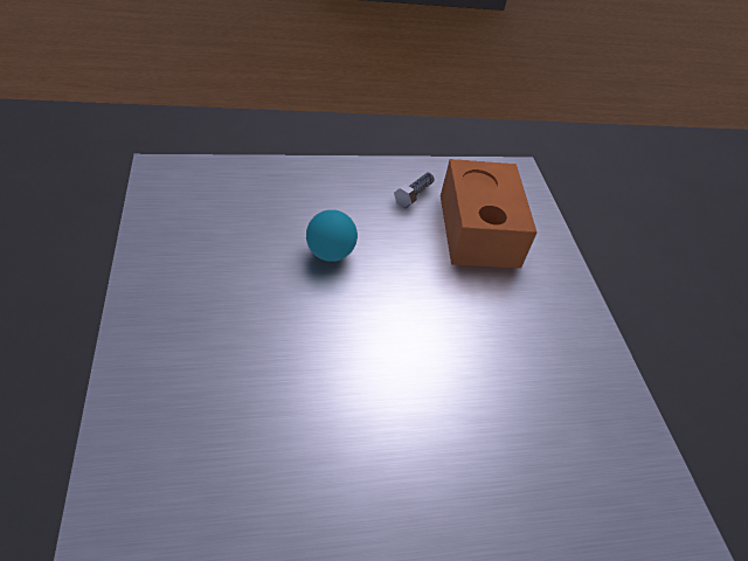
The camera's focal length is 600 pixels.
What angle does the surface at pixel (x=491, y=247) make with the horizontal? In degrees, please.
90°
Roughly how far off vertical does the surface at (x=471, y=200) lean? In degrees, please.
90°
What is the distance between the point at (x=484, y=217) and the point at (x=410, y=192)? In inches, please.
3 inches
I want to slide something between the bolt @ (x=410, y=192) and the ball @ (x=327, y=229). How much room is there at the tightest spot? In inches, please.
3 inches
